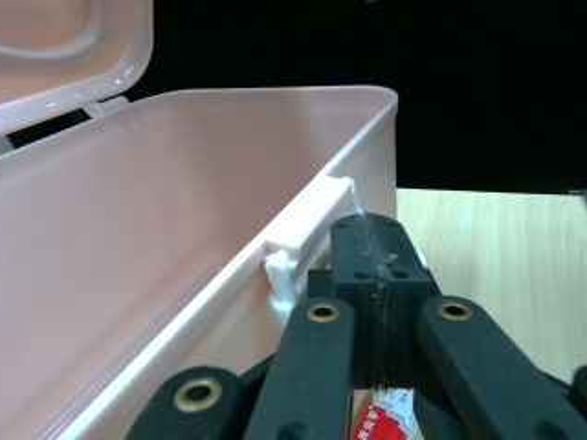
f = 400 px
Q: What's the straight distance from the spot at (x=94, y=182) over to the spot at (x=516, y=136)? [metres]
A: Approximately 0.700 m.
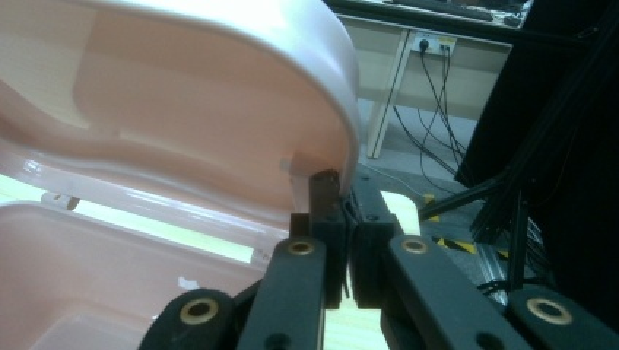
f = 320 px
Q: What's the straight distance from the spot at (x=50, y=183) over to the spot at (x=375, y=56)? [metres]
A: Approximately 1.401 m.
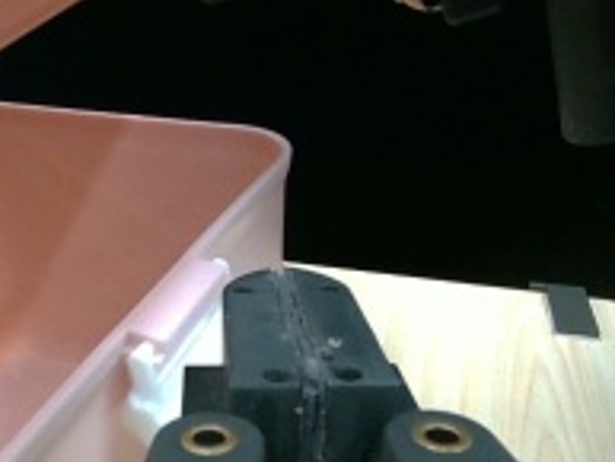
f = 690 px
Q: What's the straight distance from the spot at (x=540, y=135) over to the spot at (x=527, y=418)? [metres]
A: Approximately 0.532 m.
